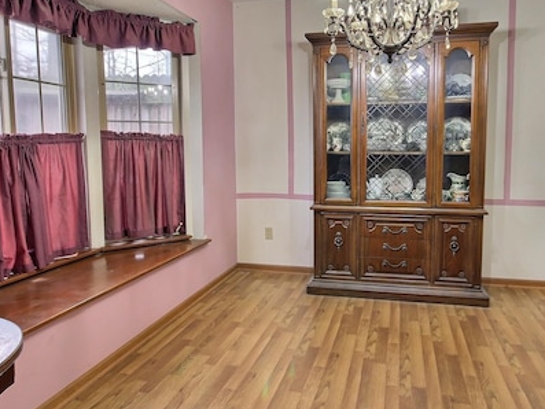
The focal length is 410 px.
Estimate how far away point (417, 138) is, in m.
3.303
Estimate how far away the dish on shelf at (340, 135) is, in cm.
344.5
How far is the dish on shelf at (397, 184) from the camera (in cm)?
336.9
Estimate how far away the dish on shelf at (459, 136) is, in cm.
323.0
